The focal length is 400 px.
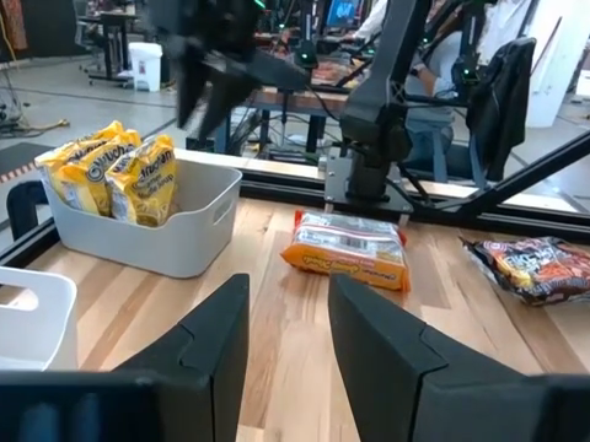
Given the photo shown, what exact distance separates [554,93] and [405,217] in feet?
17.565

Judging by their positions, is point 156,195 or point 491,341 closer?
point 491,341

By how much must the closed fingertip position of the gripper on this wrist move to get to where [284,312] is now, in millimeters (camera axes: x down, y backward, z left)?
(68, -274, 11)

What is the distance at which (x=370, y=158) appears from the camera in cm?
56.8

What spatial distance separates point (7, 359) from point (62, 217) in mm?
166

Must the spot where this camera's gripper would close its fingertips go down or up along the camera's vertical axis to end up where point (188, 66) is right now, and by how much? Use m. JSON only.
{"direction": "up", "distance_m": 0.167}

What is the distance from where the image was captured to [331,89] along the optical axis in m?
1.627

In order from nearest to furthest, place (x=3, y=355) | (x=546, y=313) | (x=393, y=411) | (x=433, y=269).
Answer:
(x=393, y=411) → (x=3, y=355) → (x=546, y=313) → (x=433, y=269)

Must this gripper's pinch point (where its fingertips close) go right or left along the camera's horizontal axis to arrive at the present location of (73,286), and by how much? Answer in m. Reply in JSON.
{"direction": "left", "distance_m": 0.147}

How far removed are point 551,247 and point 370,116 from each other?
0.267 metres

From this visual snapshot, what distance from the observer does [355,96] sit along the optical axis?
54.7cm

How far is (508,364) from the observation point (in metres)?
0.360

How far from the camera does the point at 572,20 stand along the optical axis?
182.30 inches

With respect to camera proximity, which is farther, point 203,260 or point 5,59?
point 5,59

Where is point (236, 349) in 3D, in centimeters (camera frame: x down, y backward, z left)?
(2.4, -7.4, 1.1)

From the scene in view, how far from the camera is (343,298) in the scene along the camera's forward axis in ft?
0.305

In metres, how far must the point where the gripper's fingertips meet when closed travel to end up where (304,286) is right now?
0.319

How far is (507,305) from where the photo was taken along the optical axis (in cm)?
43.8

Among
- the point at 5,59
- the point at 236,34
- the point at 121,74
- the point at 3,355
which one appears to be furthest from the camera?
the point at 121,74

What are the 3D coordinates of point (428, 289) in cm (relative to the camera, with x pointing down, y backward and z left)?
(7.5, -44.9, -14.4)

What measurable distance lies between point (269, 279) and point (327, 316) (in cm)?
7.7

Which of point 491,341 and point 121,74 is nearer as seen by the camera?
point 491,341

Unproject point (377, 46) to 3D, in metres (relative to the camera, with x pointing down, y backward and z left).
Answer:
(-0.229, -0.532, -0.107)

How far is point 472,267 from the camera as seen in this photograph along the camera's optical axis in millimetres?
502

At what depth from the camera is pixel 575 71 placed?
4985 mm

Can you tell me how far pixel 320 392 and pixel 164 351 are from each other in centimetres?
27.0

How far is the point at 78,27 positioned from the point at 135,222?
624.6 cm
